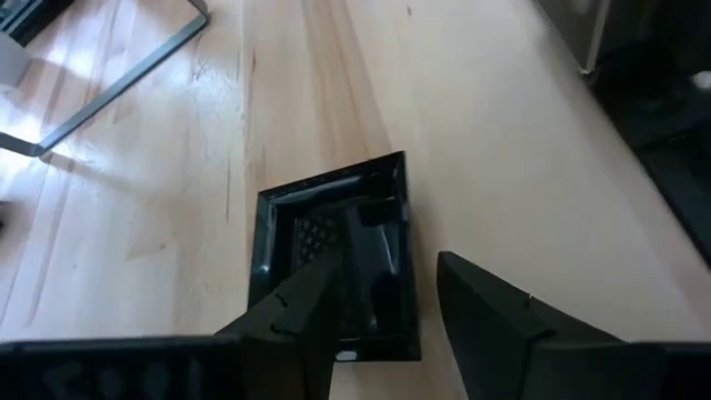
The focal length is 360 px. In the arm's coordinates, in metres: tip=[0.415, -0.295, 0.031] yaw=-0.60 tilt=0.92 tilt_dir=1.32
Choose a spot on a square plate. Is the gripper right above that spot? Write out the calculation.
Square plate: at (373, 253)
Going straight down, the gripper lands at: (391, 266)
Offset right in the image: about -0.004 m
Offset up in the image: about 0.003 m
Image right, in the arm's axes = (cos(yaw), sin(yaw)) = (cos(-0.60), sin(-0.60)) = (0.825, -0.565)
Image up, in the arm's axes = (-sin(yaw), cos(yaw)) = (0.565, 0.825)
Move = offset right * image right + offset up * image up = -0.004 * (0.825, -0.565) + 0.003 * (0.565, 0.825) = (-0.002, 0.005) m
Goal = tip + move = (0.415, -0.295) + (-0.002, 0.005) = (0.413, -0.290) m
Length of the move = sqrt((-0.002)^2 + 0.005^2) = 0.005 m
Lined up (within 0.02 m)? 0.005 < 0.02, so yes
